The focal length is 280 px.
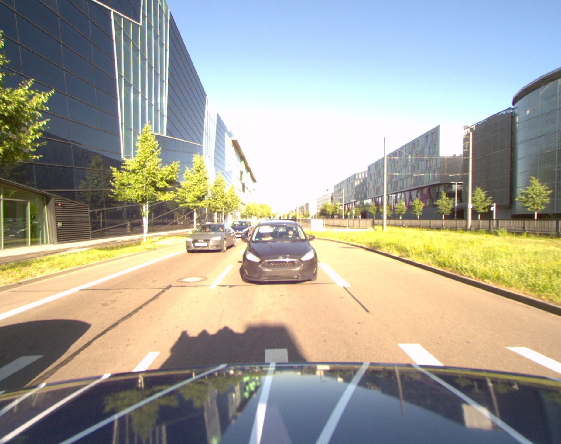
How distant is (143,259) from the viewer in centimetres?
1177

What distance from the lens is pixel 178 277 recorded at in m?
8.03

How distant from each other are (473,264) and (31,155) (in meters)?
12.3

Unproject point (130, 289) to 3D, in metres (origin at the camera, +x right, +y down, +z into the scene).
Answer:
(-3.74, 1.66, 6.73)

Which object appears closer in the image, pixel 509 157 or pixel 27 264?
pixel 27 264

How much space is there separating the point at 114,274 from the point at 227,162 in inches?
2382

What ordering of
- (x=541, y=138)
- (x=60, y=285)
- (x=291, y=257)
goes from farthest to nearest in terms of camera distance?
1. (x=541, y=138)
2. (x=60, y=285)
3. (x=291, y=257)

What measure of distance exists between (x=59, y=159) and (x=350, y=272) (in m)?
16.4

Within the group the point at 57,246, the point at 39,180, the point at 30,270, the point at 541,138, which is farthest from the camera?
the point at 541,138

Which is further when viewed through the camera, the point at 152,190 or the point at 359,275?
the point at 152,190

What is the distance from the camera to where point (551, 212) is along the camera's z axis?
4614cm

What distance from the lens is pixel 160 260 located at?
1118cm

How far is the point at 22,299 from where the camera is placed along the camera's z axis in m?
5.97

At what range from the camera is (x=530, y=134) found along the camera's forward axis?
49911mm

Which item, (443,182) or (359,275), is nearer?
(359,275)

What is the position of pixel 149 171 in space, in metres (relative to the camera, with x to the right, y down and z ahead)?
(-7.23, -2.77, 15.00)

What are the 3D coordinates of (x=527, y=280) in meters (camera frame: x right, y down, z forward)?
(5.66, 1.35, 6.52)

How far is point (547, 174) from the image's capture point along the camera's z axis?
1842 inches

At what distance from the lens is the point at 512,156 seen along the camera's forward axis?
58.1 metres

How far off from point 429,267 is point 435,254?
1.84m

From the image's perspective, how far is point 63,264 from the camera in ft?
31.5

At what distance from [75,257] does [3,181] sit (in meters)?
4.94

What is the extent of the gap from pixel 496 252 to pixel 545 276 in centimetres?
419
